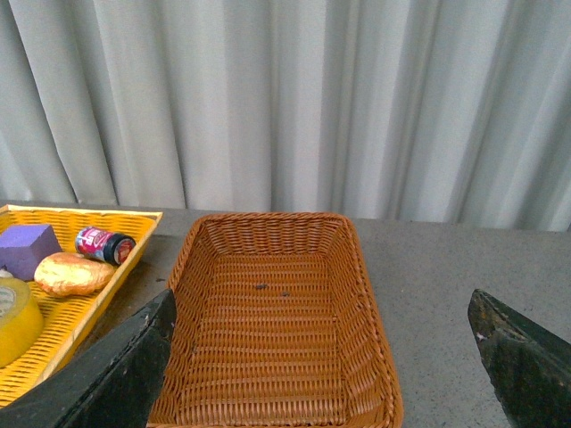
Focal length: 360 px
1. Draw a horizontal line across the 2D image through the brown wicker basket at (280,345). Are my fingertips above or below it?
above
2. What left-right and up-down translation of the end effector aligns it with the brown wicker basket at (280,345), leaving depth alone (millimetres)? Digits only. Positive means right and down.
[-15, 265]
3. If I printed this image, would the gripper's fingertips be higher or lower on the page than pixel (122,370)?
higher
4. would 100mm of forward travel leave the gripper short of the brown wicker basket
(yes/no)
yes
